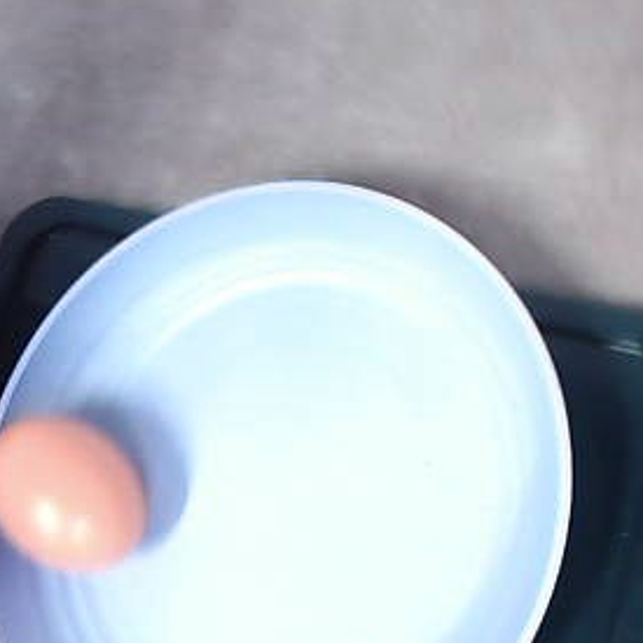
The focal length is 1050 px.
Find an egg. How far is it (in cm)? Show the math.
Position in the image: (64, 492)
Edge pixels: (65, 417), (65, 569)
Apparent span = 569 - 417 = 152 px
True span ≈ 4.8 cm
Distance from the camera = focal length · true span / apparent span = 1050 · 4.8 / 152 = 33.2 cm
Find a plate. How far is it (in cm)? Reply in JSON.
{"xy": [323, 379], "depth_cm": 34.4}
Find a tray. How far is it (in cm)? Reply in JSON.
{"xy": [639, 379], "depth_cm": 31.8}
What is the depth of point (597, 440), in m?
0.32
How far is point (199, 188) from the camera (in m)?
0.38
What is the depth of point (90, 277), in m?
0.35
